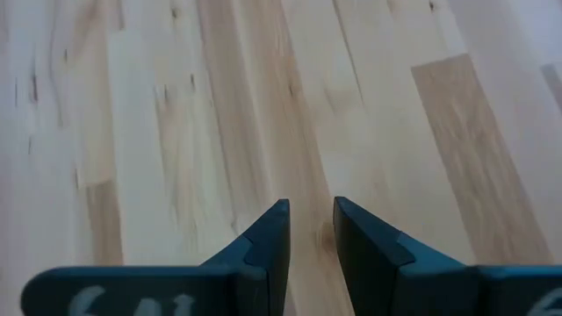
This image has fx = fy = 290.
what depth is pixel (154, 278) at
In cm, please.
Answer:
3.5 centimetres
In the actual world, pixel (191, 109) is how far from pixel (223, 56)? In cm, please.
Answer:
5.6 centimetres
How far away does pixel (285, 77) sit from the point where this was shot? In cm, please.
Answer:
24.5 centimetres
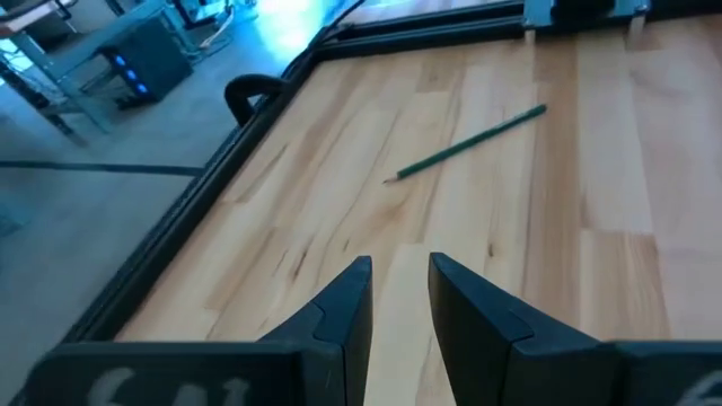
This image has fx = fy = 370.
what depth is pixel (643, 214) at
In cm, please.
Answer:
25.7 centimetres
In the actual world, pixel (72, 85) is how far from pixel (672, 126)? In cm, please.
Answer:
374.4 centimetres
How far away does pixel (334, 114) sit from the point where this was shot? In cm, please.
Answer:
46.7 centimetres
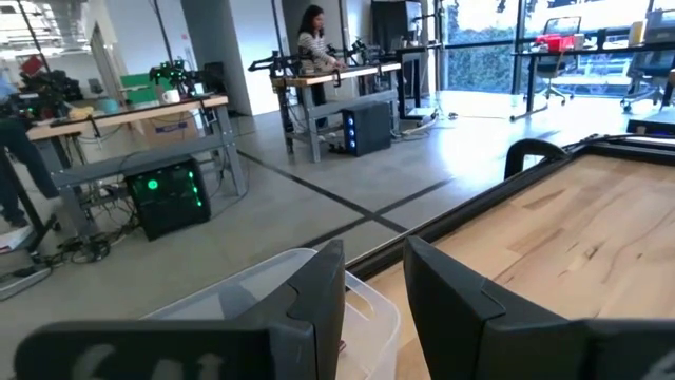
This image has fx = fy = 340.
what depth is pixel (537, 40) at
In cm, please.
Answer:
404.1 centimetres
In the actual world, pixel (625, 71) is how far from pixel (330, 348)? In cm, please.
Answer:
503.8 centimetres
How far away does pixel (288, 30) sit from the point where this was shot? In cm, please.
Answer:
405.4 centimetres
